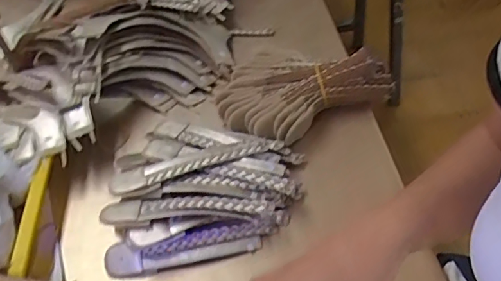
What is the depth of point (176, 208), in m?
0.461
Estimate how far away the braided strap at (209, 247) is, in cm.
46.8
